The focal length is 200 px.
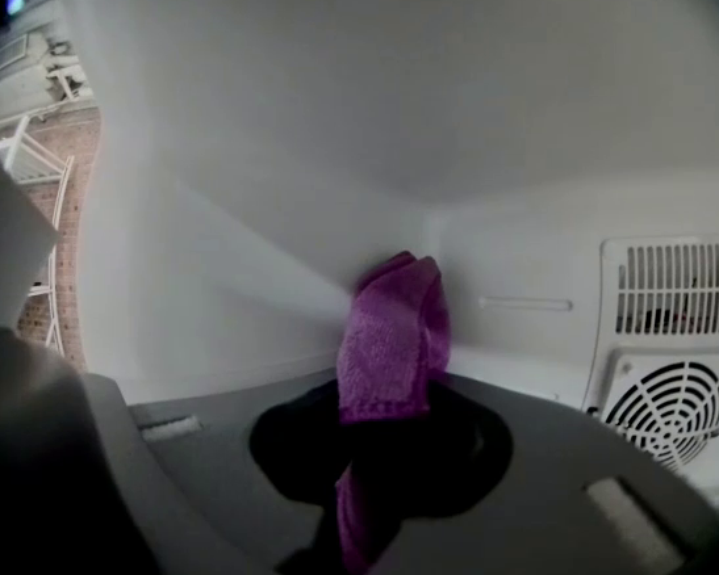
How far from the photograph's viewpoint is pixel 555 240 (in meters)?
0.074

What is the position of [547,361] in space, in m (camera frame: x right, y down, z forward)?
(0.101, 0.044, 0.079)

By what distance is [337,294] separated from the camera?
118mm

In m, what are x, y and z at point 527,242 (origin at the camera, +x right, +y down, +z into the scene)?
(0.094, -0.025, 0.087)

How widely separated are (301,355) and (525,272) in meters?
0.137

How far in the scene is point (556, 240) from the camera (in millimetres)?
73

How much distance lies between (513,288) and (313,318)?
0.116m

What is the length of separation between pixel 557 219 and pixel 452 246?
7.1cm

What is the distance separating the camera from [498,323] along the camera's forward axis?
0.104m

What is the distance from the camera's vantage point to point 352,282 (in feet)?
0.420

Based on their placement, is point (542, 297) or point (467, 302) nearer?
point (542, 297)

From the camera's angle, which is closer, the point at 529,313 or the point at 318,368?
the point at 529,313

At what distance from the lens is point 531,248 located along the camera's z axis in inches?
3.37

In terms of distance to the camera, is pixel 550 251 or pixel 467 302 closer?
pixel 550 251

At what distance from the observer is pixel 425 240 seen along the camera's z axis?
0.148 metres

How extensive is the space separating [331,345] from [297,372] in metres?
0.027

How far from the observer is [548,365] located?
7.8 centimetres
